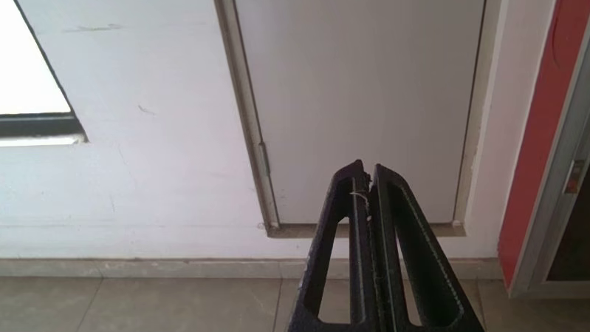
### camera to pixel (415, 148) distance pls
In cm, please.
120.3 cm

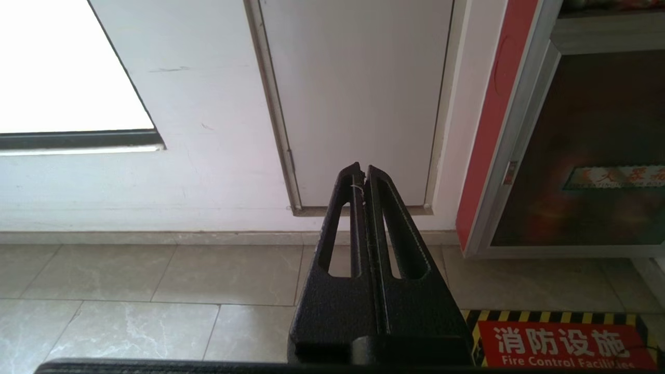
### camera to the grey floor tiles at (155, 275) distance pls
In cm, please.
146.2 cm

